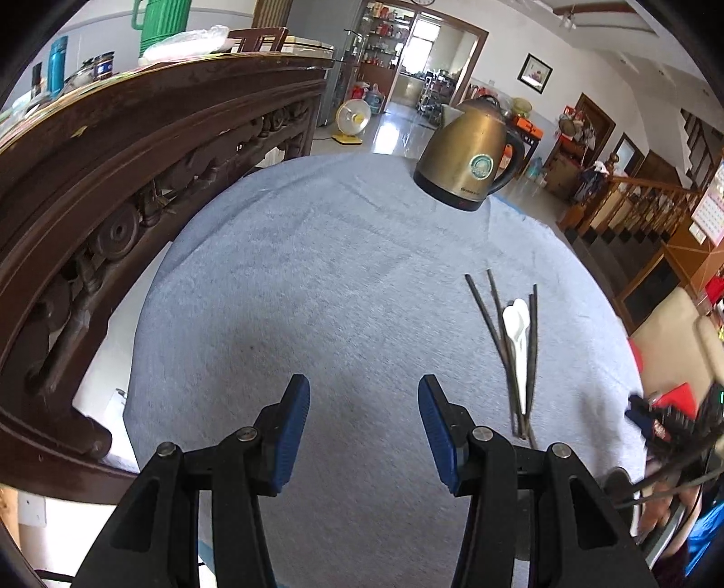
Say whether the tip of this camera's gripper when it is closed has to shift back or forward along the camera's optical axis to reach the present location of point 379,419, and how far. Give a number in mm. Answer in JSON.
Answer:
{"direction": "forward", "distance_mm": 78}

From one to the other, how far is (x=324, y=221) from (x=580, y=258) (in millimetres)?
2909

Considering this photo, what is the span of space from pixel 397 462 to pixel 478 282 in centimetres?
25.9

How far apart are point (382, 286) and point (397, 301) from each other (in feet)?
0.08

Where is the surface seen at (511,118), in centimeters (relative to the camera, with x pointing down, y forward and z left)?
(-257.6, 265.4, -200.7)

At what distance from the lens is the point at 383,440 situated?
7.81 inches

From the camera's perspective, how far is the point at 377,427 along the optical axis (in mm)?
204

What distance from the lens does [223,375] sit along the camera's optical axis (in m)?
0.20

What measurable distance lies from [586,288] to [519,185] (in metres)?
3.32

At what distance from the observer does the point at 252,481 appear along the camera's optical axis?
0.191 feet

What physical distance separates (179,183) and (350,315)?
0.844ft

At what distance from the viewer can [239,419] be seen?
0.18 meters

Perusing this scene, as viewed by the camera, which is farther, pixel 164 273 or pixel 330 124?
pixel 330 124

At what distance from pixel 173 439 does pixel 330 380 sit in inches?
5.35

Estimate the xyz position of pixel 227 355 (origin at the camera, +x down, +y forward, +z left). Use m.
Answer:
(0.037, 0.207, 0.109)

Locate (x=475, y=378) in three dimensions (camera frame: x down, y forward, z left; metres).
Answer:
(0.068, 0.256, -0.114)

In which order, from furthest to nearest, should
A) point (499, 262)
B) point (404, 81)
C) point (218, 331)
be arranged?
point (404, 81), point (499, 262), point (218, 331)

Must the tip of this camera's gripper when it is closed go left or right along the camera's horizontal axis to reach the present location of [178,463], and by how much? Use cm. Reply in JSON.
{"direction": "left", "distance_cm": 5.1}

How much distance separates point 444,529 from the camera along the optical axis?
15.9 cm

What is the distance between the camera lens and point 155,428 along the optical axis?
15.1 centimetres

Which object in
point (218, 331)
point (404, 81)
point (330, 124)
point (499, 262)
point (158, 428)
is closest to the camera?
point (158, 428)

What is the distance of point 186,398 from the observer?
0.572 ft

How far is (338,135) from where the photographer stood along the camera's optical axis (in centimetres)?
212.7

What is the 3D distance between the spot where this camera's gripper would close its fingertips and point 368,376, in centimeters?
10.2

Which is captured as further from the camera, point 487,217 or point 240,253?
point 487,217

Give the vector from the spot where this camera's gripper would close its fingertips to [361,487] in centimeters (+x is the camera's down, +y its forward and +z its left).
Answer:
(9.4, 4.1, 0.0)

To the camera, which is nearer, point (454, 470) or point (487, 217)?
point (454, 470)
